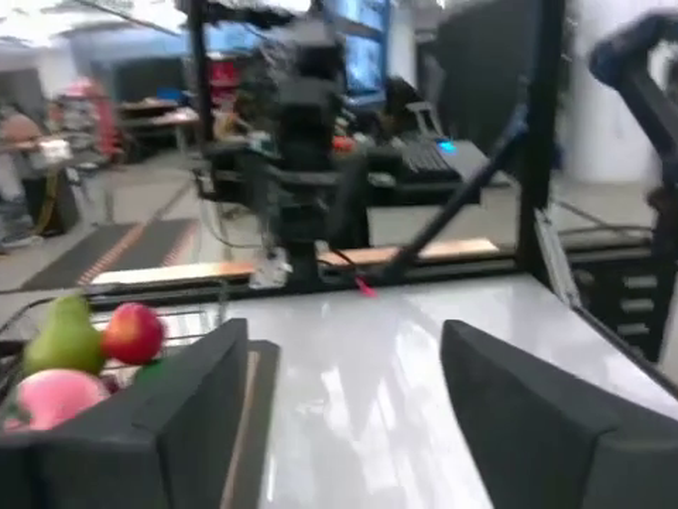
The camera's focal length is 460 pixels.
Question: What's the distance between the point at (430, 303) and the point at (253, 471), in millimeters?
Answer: Roughly 359 millimeters.

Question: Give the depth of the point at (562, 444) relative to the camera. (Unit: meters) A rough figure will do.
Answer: Roughly 0.07 meters.

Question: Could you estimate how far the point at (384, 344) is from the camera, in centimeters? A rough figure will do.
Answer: Roughly 58 centimeters.

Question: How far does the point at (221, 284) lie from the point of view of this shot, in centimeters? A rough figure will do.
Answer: Roughly 75 centimeters.

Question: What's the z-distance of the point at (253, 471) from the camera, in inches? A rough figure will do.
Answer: Roughly 16 inches.

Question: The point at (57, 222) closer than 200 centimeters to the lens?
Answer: No.

